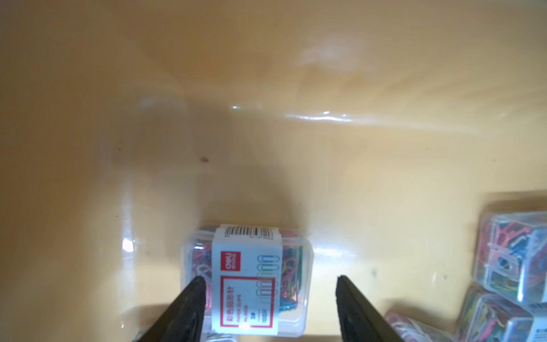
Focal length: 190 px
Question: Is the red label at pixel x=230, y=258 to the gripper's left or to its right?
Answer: Left.

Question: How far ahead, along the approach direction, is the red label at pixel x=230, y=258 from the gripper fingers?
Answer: 7 millimetres.

